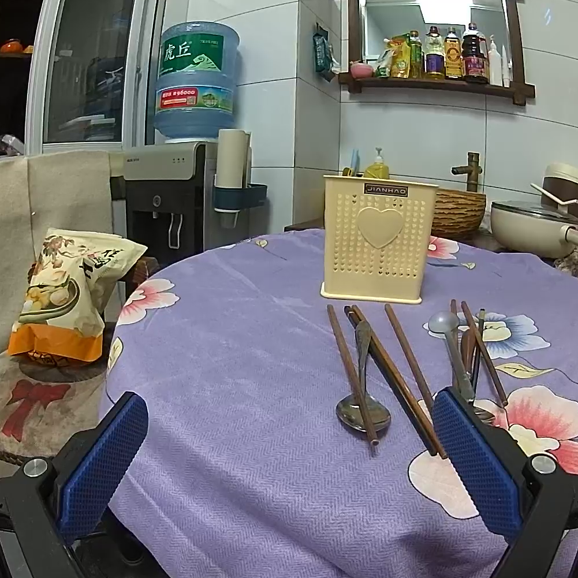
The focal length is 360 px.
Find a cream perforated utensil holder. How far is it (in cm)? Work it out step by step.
Pixel: (376, 242)
Endpoints: (325, 236), (429, 243)
Span in the image = sqrt((429 - 325)**2 + (243 - 236)**2) = 104 px
True span ~ 13.0 cm
Depth = focal length * true span / span in the image = 360 * 13.0 / 104 = 45.0 cm
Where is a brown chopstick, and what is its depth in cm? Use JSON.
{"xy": [469, 317], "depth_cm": 38.3}
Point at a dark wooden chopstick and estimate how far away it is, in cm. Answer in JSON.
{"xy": [421, 424], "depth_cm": 21.4}
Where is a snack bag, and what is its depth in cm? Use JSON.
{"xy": [78, 268], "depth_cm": 48.3}
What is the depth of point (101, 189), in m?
0.979
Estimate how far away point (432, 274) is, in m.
0.563
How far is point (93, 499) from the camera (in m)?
0.066
